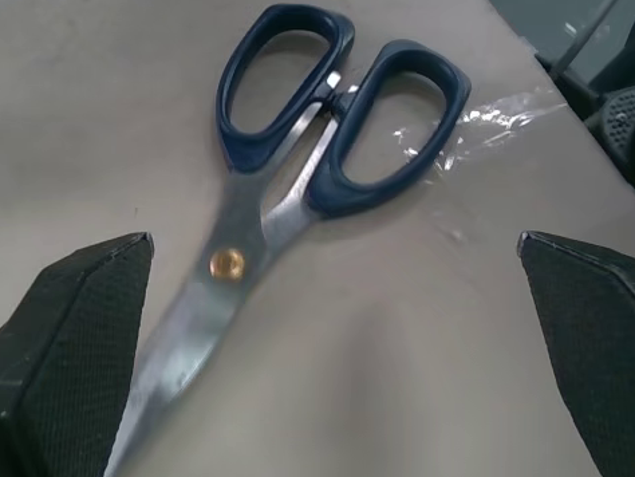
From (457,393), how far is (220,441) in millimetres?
57

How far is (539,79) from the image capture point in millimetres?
184

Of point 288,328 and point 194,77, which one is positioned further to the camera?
point 194,77

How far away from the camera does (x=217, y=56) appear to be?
0.578 feet

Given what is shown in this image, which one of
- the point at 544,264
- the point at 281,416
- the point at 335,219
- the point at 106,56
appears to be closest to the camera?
the point at 544,264

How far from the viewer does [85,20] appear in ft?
0.594

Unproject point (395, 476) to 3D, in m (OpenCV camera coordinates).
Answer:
(0.017, 0.053, 0.120)

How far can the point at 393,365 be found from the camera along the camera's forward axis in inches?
5.22

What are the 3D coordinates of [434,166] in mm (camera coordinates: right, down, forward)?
(35, -22, 162)

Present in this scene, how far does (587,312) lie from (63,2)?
195 mm

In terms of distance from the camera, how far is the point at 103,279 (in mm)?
76

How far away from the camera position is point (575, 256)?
85 millimetres

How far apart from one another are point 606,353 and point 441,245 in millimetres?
75

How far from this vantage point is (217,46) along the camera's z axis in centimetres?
17.8

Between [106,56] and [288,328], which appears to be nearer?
[288,328]

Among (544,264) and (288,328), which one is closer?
(544,264)

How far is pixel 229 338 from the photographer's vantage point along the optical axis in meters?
0.132

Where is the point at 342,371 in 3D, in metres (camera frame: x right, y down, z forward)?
(0.006, 0.032, 0.131)

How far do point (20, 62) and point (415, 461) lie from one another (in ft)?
0.562

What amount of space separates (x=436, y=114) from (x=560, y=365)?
10.1cm

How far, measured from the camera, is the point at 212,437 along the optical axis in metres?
0.120

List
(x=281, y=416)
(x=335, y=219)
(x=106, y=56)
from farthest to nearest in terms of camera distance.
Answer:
(x=106, y=56) → (x=335, y=219) → (x=281, y=416)
